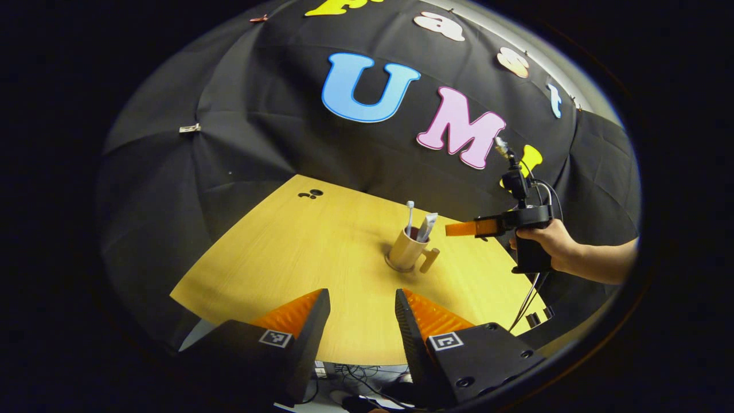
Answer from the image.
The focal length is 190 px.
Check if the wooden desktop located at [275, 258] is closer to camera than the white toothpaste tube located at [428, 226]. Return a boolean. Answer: true
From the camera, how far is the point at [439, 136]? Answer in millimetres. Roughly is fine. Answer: 635mm
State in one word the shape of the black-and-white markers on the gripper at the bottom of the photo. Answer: Square
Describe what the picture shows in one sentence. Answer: A fisheye view shows a gripper facing a wooden table with a beige mug holding a toothbrush and a tube, while a hand holds another gripper on the right and colorful letters hang on a black cloth behind.
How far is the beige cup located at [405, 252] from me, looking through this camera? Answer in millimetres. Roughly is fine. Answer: 446mm
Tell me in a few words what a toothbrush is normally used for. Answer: Cleaning teeth
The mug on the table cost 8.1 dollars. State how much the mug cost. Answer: 8.1 dollars
